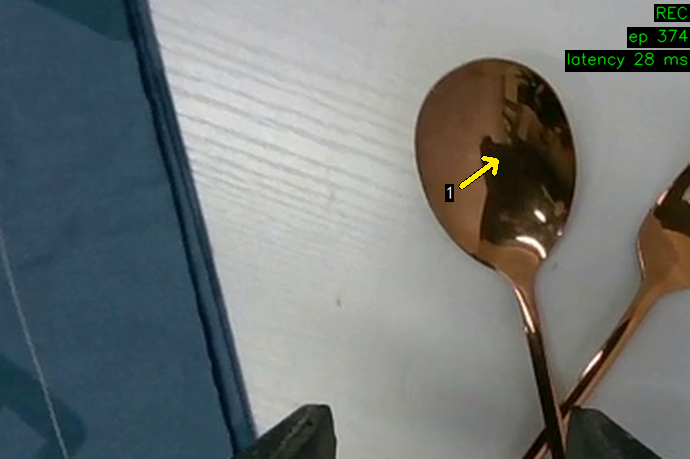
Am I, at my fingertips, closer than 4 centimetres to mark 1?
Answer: no
